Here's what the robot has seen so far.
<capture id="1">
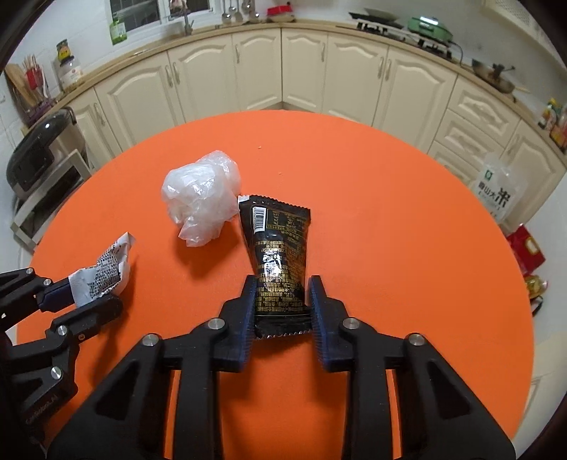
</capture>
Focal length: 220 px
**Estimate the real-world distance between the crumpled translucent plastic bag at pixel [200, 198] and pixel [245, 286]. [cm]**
5.4 cm

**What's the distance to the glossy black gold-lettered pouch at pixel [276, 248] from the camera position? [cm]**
12.1 cm

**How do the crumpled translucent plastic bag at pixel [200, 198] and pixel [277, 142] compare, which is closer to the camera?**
The crumpled translucent plastic bag at pixel [200, 198]

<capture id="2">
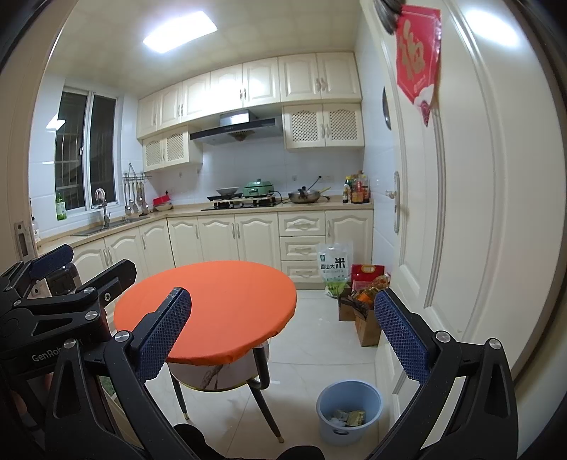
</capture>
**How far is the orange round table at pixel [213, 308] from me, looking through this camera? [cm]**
52.4 cm

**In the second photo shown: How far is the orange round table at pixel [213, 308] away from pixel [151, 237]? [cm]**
167.1 cm

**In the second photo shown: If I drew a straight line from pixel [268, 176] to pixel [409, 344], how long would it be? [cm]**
234.2 cm

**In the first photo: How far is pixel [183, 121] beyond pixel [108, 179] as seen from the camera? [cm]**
89.9 cm

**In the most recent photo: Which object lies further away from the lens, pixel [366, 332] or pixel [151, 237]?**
Pixel [151, 237]

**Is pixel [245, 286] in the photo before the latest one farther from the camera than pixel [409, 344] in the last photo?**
Yes

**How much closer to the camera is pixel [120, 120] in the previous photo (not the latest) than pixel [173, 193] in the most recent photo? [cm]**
176.4 cm

